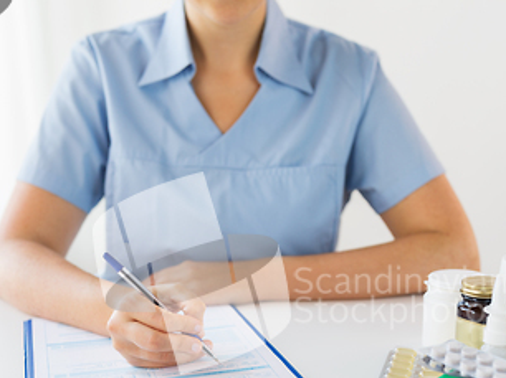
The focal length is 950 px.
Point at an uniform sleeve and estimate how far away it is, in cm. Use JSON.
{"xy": [73, 134], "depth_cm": 118.8}
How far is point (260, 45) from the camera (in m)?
1.24
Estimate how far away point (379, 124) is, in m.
1.24
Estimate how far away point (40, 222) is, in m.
1.14
